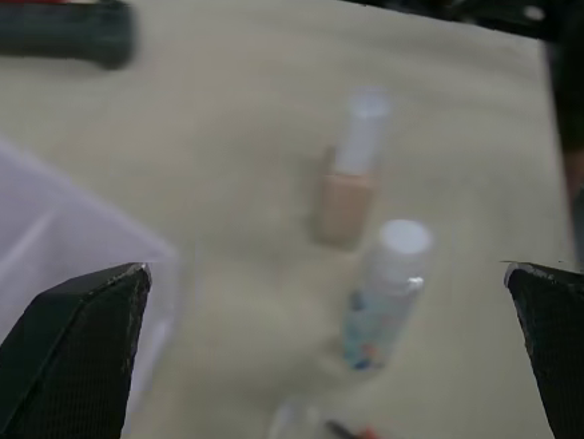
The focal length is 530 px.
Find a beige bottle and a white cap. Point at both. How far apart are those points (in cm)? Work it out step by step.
Beige bottle: pixel (350, 161), depth: about 32.1 cm
White cap: pixel (404, 246), depth: about 23.7 cm
Difference in the image plane: about 5.2 cm
Depth difference = 32.1 - 23.7 = 8.4 cm
Distance = sqrt(difference in the image plane^2 + depth difference^2) = sqrt(5.2^2 + 8.4^2) = 9.9 cm
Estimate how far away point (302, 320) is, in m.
0.32
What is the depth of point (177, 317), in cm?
31.7
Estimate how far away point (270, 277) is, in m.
0.34
